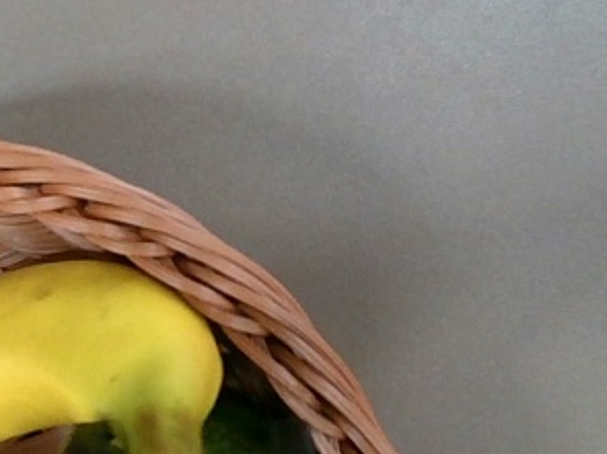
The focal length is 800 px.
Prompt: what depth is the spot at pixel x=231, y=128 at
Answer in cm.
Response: 23.3 centimeters.

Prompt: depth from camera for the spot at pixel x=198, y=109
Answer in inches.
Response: 9.2 inches.

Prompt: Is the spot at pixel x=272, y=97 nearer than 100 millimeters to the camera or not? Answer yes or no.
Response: No.

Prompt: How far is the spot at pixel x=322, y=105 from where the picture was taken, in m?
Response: 0.231 meters.

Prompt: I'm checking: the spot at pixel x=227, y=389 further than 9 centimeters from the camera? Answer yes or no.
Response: Yes.

